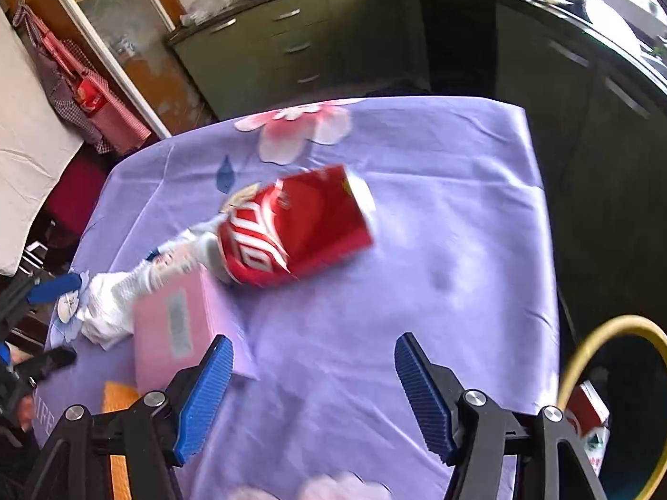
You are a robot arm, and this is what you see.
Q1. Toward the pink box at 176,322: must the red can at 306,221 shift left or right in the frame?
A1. Left

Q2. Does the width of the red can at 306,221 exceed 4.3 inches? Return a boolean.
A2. False

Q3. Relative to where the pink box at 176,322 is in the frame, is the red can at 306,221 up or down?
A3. Up

